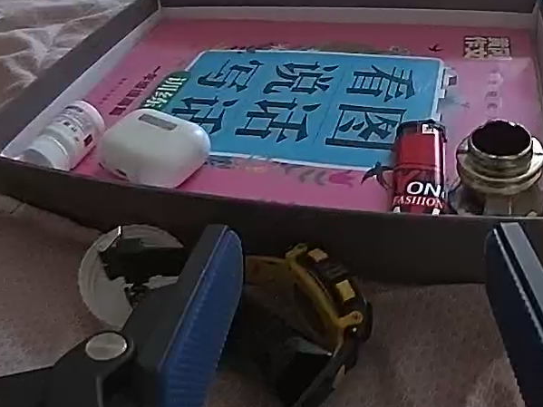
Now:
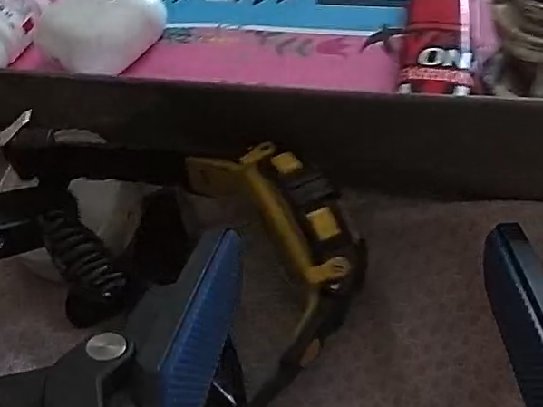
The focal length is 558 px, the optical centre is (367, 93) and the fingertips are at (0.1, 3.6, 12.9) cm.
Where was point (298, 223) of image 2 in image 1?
[328, 289]
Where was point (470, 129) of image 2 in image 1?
[442, 236]
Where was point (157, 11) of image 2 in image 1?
[204, 142]
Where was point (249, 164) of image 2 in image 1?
[291, 258]
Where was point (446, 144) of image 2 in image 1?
[424, 247]
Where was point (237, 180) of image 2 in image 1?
[282, 269]
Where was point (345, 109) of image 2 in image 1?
[353, 223]
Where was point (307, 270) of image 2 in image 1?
[335, 320]
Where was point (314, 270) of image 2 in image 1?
[339, 320]
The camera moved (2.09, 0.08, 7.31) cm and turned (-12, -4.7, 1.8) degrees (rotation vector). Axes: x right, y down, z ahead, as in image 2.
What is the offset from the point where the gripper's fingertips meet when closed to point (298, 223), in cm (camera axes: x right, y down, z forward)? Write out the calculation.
In image 1: (328, 289)
Lens distortion: small
Without the rotation = (328, 289) rotated by (12, 4.7, -1.8) degrees = (379, 165)
Parallax in x = 379 − 298 = 81 px
Pixels from centre = 379 − 367 = 12 px
Depth = (focal length × move right − pixels from centre × move ahead) ÷ parallax = (558 × 2.09 − 12 × 7.31) ÷ 81 = (1166.22 − 87.72) ÷ 81 = 1078.5 ÷ 81 = 13.3 cm
Right of the camera = (x − centre x) × depth ÷ focal length = (298 − 367) × 13.3 ÷ 558 = -1.6 cm
Down from the camera = (y − centre y) × depth ÷ focal length = (223 − 93) × 13.3 ÷ 558 = 3.1 cm
Offset = (right, down, depth) − fingertips = (-1.6, 3.1, 13.3) − (0.1, 3.6, 12.9) = (-1.7, -0.5, 0.4) cm
Would closing now pinch that exact spot? yes
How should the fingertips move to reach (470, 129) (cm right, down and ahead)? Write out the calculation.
In image 1: (442, 236)
Lens distortion: too large to triangulate
Estimated depth ≈ 12.6 cm
Right of the camera = (x − centre x) × depth ÷ focal length = (470 − 367) × 12.6 ÷ 558 = 2.3 cm
Down from the camera = (y − centre y) × depth ÷ focal length = (129 − 93) × 12.6 ÷ 558 = 0.8 cm
Offset = (right, down, depth) − fingertips = (2.3, 0.8, 12.6) − (0.1, 3.6, 12.9) = (2.2, -2.8, -0.3) cm
Would closing now pinch that exact spot? no
